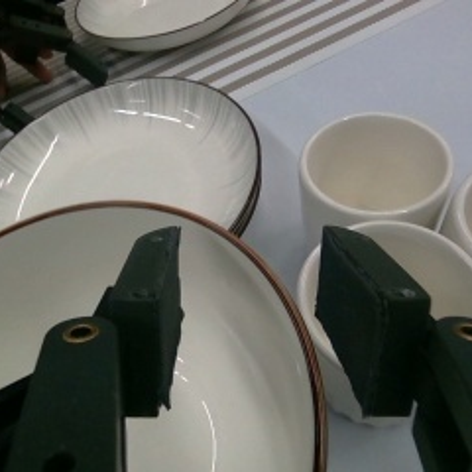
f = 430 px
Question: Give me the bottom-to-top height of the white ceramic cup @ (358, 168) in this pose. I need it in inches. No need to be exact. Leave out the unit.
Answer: 3

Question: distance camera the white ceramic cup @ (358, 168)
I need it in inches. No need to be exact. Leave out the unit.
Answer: 9

